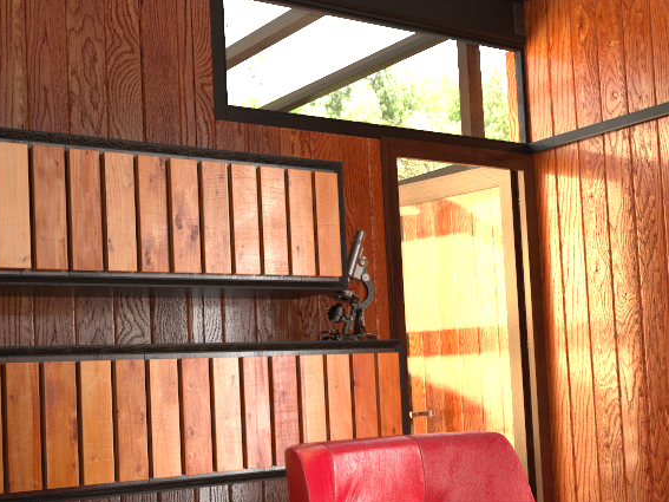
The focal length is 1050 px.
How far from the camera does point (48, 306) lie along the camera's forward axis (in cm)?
291

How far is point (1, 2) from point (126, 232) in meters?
0.78

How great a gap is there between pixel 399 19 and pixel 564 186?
2.87 feet

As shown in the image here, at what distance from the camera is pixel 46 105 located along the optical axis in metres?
2.99

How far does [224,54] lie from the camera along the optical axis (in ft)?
11.1

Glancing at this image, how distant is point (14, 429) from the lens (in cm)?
249

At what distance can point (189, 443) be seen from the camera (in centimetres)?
275

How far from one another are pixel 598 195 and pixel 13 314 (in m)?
2.11

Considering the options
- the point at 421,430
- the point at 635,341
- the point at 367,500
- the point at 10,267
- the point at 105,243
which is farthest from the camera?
the point at 421,430

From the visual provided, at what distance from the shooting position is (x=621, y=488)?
368 centimetres

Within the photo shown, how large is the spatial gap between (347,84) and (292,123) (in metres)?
0.30

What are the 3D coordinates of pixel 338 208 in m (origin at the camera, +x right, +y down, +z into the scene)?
(0.01, -0.13, 3.14)

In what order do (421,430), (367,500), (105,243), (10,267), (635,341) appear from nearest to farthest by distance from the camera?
(367,500)
(10,267)
(105,243)
(635,341)
(421,430)

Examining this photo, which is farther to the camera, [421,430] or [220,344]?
[421,430]

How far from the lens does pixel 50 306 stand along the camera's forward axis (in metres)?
2.91

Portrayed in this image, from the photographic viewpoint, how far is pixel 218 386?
2828 mm

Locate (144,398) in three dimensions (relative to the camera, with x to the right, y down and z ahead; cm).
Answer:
(-49, 38, 270)

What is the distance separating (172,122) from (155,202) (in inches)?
19.6

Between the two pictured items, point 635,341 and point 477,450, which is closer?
point 477,450

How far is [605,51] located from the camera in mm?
3833

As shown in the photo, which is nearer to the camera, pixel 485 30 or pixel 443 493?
pixel 443 493

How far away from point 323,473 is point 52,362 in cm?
87

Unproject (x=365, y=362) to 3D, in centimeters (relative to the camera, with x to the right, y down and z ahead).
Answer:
(9, 33, 312)
